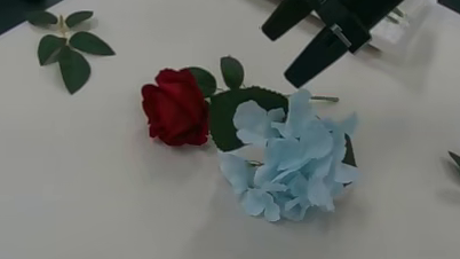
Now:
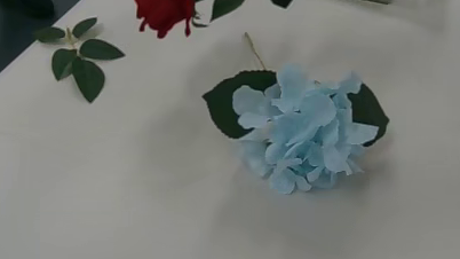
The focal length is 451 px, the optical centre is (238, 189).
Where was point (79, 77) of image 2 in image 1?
[64, 66]
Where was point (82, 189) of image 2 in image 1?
[48, 180]
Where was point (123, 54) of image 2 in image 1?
[113, 52]
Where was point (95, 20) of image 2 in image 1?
[91, 13]
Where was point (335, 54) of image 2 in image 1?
[320, 94]
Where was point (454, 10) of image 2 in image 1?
[434, 76]
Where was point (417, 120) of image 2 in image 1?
[387, 171]
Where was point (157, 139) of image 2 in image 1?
[133, 143]
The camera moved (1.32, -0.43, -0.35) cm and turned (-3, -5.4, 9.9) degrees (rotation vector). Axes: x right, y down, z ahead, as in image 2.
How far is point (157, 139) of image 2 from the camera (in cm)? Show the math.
In image 1: (133, 143)
Lens distortion: small
Corrected for the turn = (133, 143) rotated by (3, 5.4, -9.9) degrees = (168, 135)
Shift in x = 168 - 157 = 11 px
Pixels from centre = 168 - 238 = -70 px
Depth = (focal length * move right - pixels from centre * move ahead) / shift = (451 * 1.32 - (-70) * (-0.35)) / 11 = (595.32 - 24.5) / 11 = 570.82 / 11 = 51.9 cm
